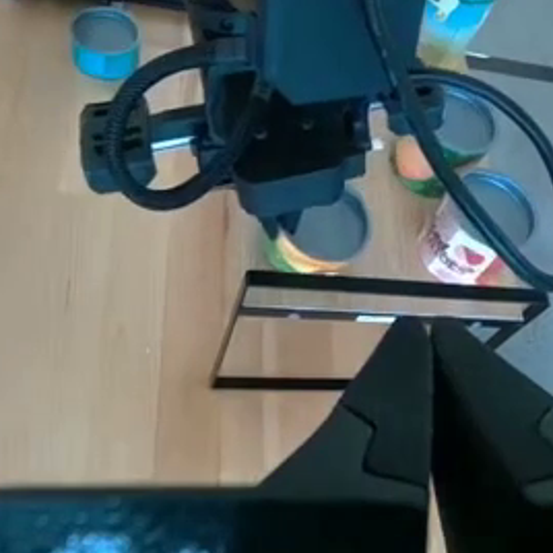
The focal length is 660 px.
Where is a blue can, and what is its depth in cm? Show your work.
Position in the image: (106, 34)
Edge pixels: (73, 43), (139, 43)
Apparent size = 139 - 73 = 66 px
Actual size ≈ 6.0 cm
Distance from the camera = focal length · actual size / apparent size = 660 · 6.0 / 66 = 60.0 cm
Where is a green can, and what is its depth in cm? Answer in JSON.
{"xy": [469, 131], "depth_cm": 46.6}
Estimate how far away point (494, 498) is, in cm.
7.0
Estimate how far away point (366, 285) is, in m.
0.403
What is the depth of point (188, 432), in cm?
50.3
